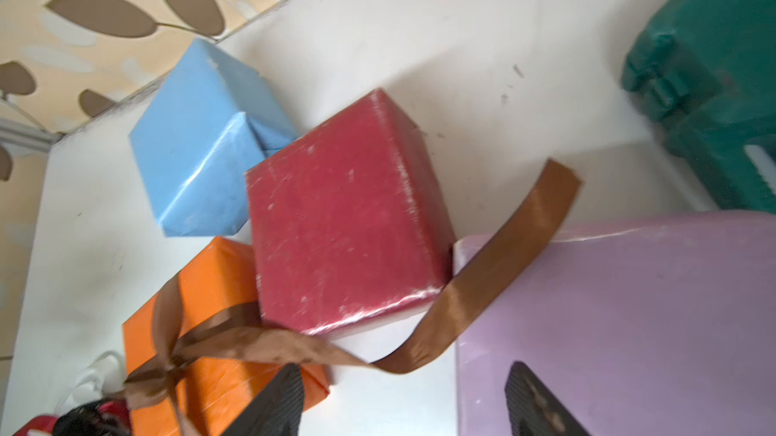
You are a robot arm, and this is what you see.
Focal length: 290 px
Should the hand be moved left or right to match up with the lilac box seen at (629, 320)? Right.
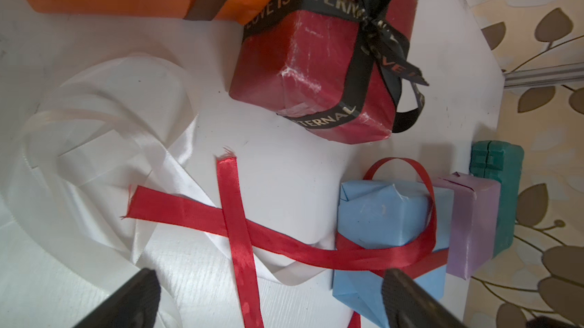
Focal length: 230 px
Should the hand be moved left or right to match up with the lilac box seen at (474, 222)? Right.
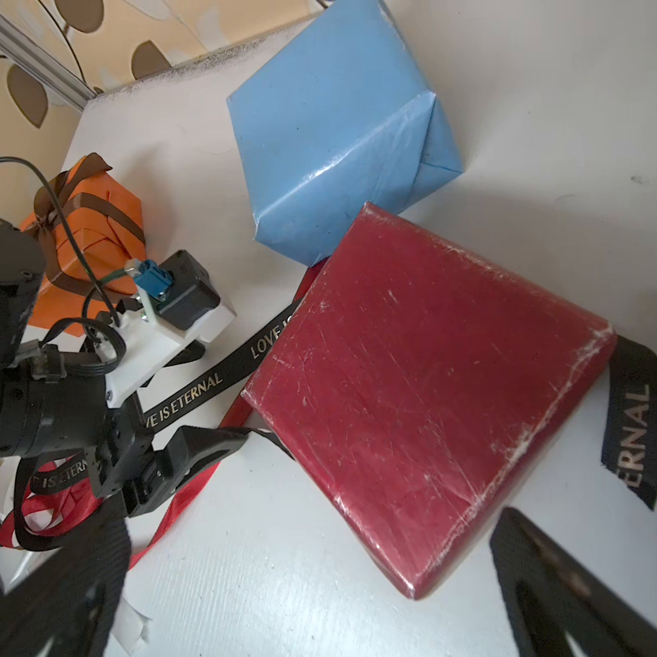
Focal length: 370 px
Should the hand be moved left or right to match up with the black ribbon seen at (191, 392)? Left.
